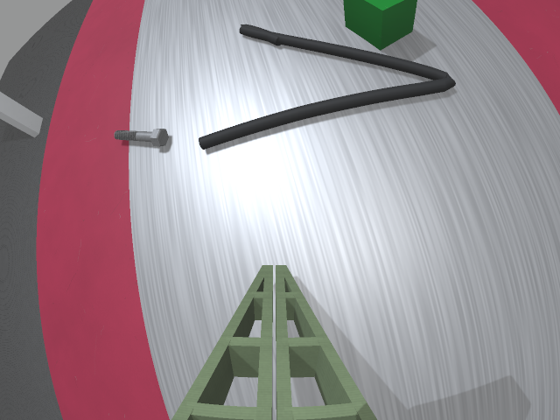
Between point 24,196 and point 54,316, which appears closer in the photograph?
point 54,316

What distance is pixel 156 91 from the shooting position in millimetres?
160

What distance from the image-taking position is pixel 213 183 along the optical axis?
132mm

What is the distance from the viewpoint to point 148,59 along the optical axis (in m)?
0.172

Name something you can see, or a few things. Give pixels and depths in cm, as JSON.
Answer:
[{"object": "bolt", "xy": [155, 136], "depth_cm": 13.7}, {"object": "cube", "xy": [380, 19], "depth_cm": 11.0}]

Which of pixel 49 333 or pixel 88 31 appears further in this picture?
pixel 88 31

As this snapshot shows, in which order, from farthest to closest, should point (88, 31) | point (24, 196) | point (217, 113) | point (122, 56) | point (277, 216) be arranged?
1. point (24, 196)
2. point (88, 31)
3. point (122, 56)
4. point (217, 113)
5. point (277, 216)

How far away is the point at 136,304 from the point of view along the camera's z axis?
12.7cm

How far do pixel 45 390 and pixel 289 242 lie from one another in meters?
2.232

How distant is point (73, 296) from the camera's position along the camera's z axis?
5.45 inches

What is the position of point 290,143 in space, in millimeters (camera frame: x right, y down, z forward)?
(5, -30, 128)

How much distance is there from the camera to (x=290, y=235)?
0.117m

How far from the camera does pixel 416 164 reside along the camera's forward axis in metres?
0.112

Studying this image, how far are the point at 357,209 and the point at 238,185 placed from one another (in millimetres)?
54

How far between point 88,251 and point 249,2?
19.8cm

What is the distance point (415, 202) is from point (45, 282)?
0.232 metres

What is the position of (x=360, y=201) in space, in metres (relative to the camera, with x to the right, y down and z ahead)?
(0.033, -0.003, 0.114)

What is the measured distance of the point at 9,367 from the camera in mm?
1289
